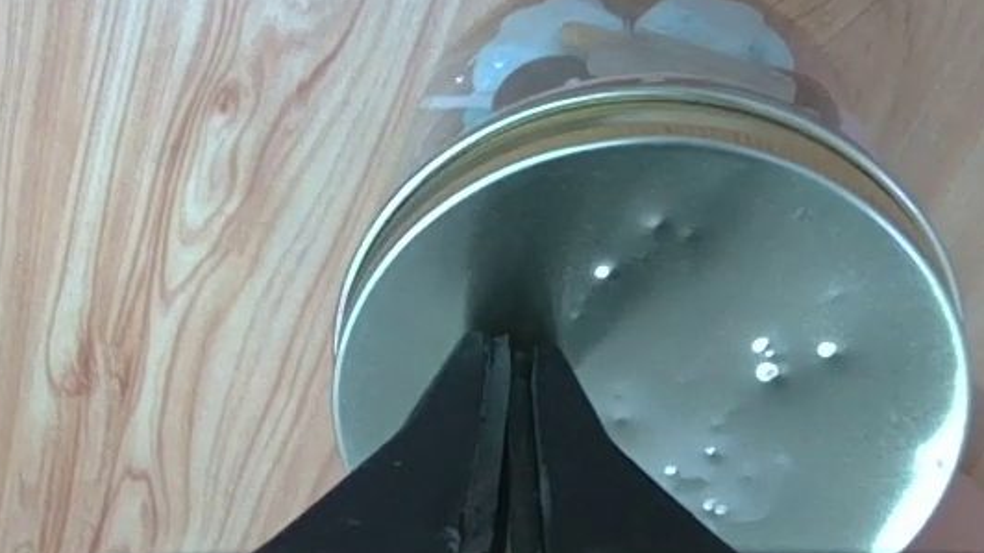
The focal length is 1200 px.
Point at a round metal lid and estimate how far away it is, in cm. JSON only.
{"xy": [750, 317], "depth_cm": 14.6}
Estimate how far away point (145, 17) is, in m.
0.20
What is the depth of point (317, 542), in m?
0.09
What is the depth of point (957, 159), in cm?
20.7
